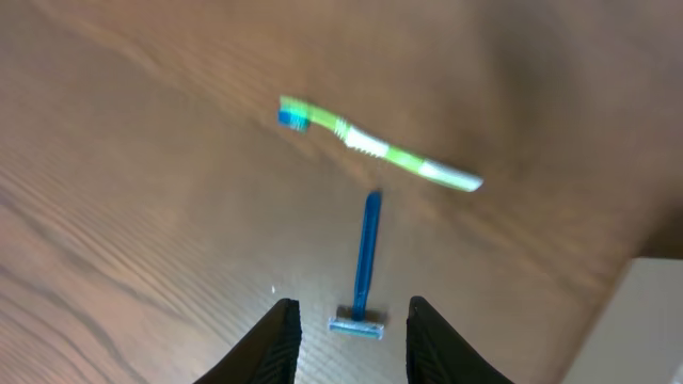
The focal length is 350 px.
### How far across, left or right, is the toothbrush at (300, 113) from the jaws?
left by 0.04 m

### Range to the toothbrush?
0.31 m

